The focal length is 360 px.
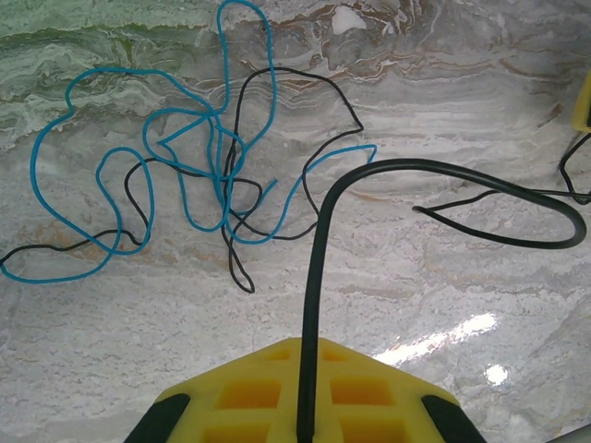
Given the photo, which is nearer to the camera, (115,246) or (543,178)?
(115,246)

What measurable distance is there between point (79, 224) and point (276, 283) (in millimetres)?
116

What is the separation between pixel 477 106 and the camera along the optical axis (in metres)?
0.232

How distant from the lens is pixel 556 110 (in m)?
0.238

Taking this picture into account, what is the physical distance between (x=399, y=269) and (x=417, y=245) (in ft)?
0.062

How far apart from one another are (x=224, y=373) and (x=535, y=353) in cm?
23.2

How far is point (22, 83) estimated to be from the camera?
0.667 ft

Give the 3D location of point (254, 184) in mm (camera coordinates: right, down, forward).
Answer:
(-27, -22, 211)

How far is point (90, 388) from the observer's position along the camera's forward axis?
198 mm

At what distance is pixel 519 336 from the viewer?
8.90 inches

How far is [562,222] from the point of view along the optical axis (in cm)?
23.4

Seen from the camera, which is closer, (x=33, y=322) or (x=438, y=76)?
(x=33, y=322)

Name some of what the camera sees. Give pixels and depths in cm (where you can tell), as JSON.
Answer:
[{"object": "blue cable", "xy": [33, 165]}, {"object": "thinner black cable", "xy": [296, 73]}, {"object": "marble bench", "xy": [138, 350], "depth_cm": 20.2}]

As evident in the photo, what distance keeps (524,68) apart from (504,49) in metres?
0.019

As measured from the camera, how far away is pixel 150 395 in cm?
20.1

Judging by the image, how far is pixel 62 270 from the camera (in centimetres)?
20.0

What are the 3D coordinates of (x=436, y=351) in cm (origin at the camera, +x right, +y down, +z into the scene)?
(8.3, 7.9, 22.0)
